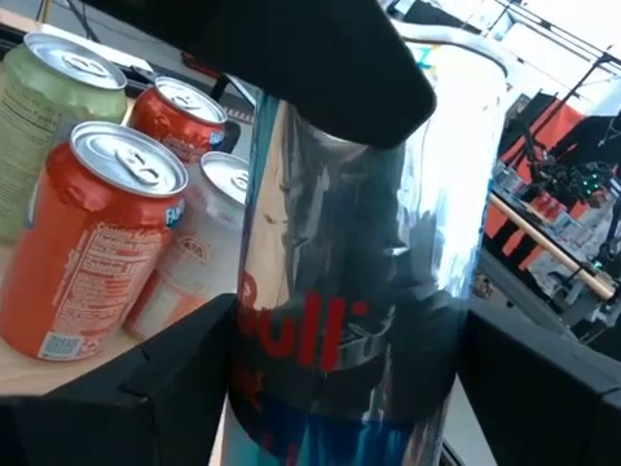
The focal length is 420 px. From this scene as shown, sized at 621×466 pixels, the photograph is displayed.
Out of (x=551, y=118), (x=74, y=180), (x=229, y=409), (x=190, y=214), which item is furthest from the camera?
(x=551, y=118)

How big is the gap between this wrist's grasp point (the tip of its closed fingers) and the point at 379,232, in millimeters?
36

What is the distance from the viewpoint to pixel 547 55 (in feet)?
10.616

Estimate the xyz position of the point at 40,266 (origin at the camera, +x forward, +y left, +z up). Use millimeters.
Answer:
(195, 126, -15)

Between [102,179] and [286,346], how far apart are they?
13.7 centimetres

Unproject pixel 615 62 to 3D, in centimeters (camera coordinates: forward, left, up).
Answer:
(295.8, -215.0, 120.1)

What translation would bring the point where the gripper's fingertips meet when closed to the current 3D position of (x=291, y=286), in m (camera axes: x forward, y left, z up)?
(-0.027, 0.014, 0.009)

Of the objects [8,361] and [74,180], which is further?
[8,361]

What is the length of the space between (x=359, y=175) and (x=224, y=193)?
6.44 inches

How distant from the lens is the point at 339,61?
6.9 centimetres

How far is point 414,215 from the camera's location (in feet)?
0.260

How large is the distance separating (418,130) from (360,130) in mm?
11

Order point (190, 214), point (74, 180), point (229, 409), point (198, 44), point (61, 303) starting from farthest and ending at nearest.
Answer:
point (190, 214)
point (61, 303)
point (74, 180)
point (229, 409)
point (198, 44)

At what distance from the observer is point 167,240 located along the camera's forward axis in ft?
0.704

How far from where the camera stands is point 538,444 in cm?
7.1

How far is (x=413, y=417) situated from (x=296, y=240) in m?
0.043

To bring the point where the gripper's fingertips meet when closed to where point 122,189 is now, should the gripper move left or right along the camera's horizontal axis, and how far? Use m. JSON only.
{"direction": "left", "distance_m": 0.093}

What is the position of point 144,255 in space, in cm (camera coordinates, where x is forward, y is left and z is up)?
(20.3, 8.1, -1.1)

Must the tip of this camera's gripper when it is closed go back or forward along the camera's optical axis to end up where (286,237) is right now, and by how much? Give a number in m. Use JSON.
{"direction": "back", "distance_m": 0.027}

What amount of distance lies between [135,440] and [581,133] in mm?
3513

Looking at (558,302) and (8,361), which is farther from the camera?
(558,302)

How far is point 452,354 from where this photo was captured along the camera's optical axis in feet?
0.286

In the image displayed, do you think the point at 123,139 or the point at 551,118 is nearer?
the point at 123,139

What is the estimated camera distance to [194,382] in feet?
0.249

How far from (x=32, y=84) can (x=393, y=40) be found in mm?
228

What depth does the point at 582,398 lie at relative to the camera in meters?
0.061

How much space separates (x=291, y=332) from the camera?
8.3cm
